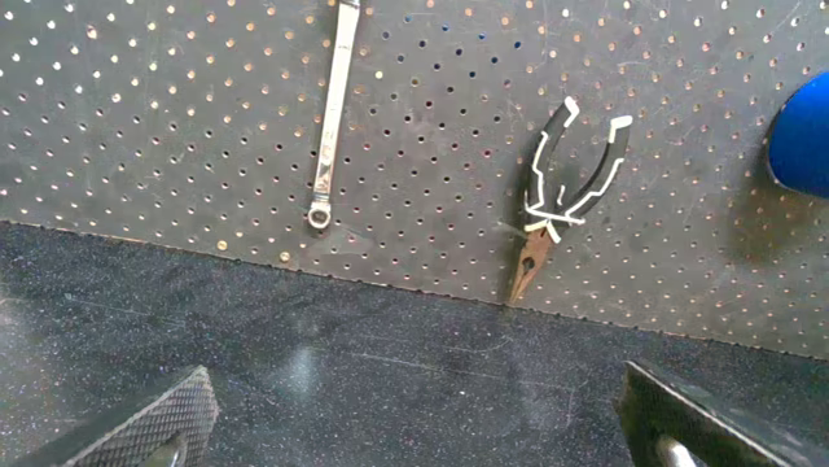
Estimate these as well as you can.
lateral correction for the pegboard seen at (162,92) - Left.
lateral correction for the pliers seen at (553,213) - Right.
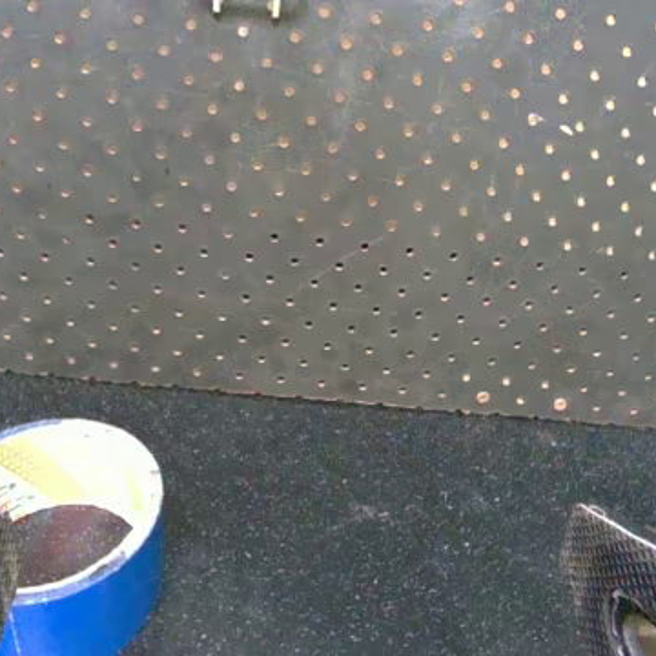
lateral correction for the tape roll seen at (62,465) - Left.
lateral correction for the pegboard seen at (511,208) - Right.
